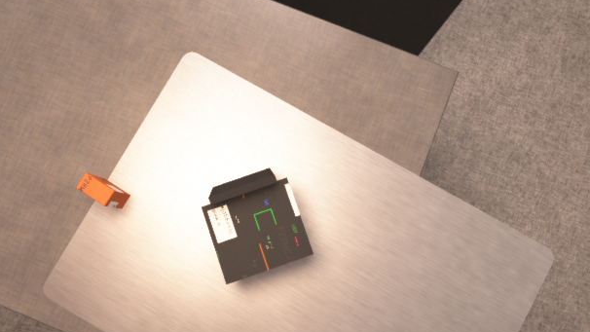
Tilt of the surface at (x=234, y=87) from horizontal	0 degrees
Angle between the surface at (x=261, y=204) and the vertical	90 degrees
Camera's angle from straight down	8 degrees
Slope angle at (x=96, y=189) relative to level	0 degrees
